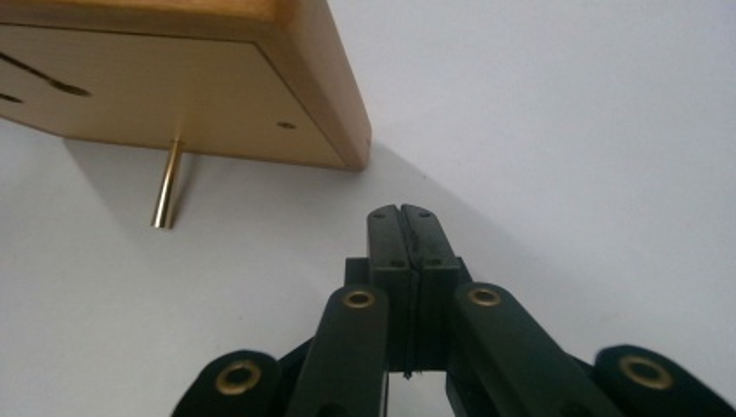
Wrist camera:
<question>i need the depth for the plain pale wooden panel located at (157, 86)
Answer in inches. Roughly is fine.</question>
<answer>It's roughly 4 inches from the lens.</answer>
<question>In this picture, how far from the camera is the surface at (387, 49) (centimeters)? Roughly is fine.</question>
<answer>23 centimeters.</answer>
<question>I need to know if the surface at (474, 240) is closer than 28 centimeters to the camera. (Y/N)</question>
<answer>Y.</answer>
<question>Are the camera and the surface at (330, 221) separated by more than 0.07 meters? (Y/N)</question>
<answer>Y.</answer>
